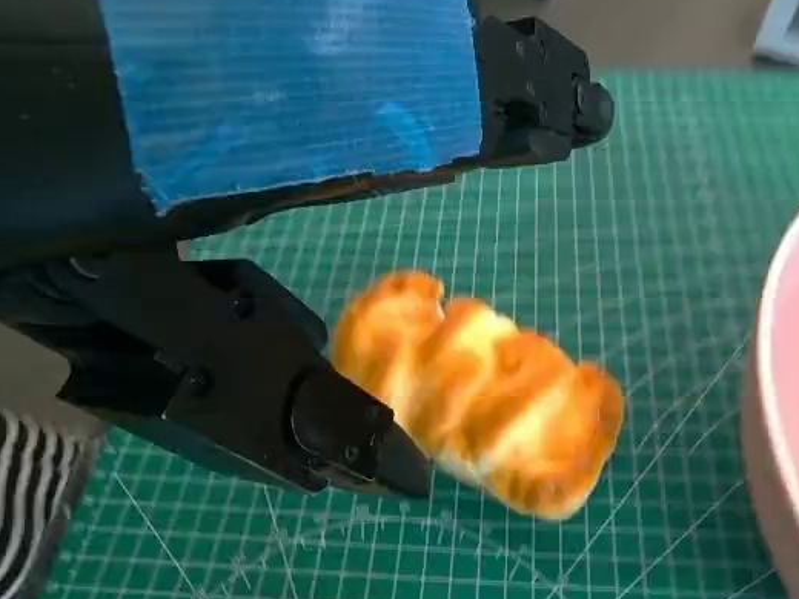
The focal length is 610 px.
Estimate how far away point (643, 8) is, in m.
1.297
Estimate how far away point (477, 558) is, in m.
0.212
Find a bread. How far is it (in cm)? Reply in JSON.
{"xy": [521, 421], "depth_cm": 19.3}
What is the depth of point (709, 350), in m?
0.254
